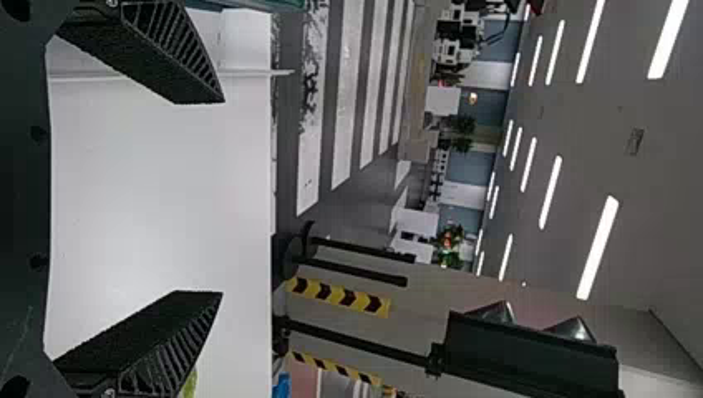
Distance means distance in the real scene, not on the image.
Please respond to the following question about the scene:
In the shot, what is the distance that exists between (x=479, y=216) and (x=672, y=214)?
12867 mm

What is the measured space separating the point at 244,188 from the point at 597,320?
9.446 ft

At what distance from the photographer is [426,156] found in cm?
676.6

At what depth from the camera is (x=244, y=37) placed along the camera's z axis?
20.67 inches

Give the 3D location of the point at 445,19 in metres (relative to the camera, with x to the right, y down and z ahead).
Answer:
(2.136, -4.080, 8.174)

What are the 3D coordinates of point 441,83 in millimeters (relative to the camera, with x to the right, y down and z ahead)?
(2205, -2782, 8781)

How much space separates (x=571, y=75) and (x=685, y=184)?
4135 mm

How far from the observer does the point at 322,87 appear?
9.026 ft

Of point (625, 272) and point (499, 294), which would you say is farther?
point (625, 272)

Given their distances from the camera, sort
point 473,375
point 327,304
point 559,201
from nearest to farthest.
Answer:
point 473,375 < point 327,304 < point 559,201

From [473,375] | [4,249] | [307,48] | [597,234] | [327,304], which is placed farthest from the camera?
[597,234]

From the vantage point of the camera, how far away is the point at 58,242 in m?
0.326

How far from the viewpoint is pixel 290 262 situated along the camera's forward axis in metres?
2.664

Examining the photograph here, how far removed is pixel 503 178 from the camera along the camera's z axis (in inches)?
448.32

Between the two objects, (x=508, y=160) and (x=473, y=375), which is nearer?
(x=473, y=375)

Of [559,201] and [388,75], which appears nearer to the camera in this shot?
[388,75]

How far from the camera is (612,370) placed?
1508 millimetres

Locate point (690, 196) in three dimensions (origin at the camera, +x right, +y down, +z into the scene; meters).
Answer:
(2.396, -0.006, 2.521)

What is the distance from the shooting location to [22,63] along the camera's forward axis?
0.412 feet

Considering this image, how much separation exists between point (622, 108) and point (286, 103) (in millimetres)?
3720

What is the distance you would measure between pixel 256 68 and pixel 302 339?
2.611 m

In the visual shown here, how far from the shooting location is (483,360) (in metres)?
1.642

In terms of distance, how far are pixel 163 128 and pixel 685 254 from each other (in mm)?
3287
